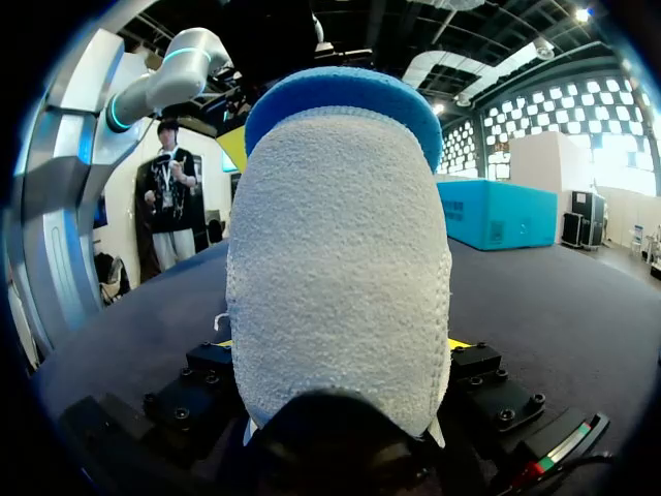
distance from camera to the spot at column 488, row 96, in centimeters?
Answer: 359.5
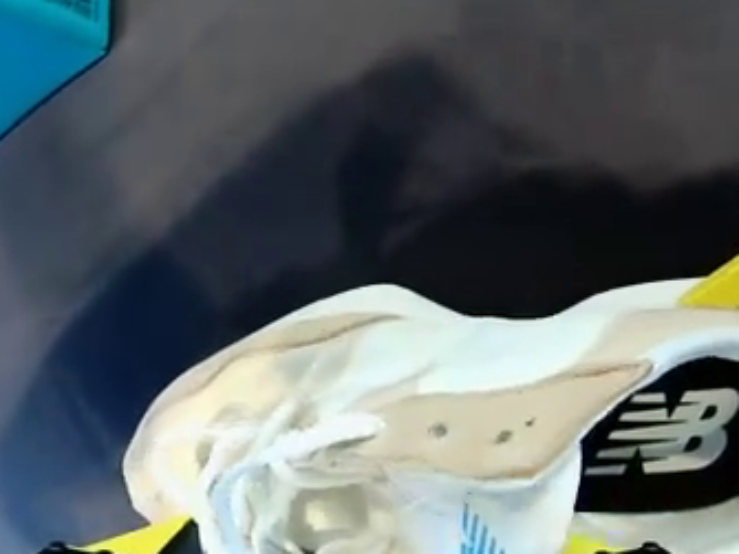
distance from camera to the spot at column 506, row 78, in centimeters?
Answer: 17.9
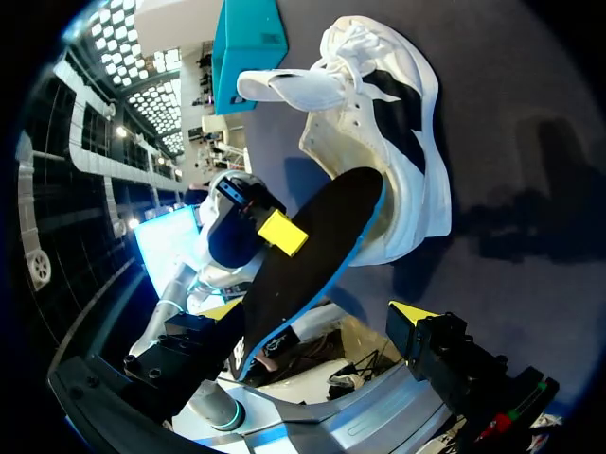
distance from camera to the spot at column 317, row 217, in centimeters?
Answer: 16.2
